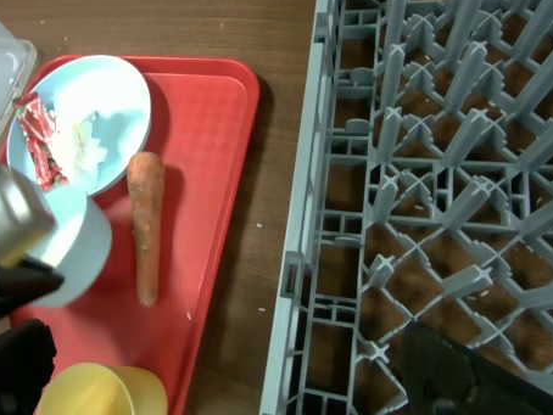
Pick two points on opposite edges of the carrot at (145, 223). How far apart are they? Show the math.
Actual size ≈ 14.3 cm
Opposite edges: (145, 152), (145, 306)
Size in the image = 306 - 152 = 154 px
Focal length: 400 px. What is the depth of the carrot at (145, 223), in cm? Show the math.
Distance = focal length × actual size / size in the image = 400 × 14.3 / 154 = 37.1 cm
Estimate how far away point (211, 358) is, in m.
0.337
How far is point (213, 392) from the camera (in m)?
0.327
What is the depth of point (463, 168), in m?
0.320
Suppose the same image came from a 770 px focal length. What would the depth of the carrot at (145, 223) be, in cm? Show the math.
Distance = focal length × actual size / size in the image = 770 × 14.3 / 154 = 71.5 cm
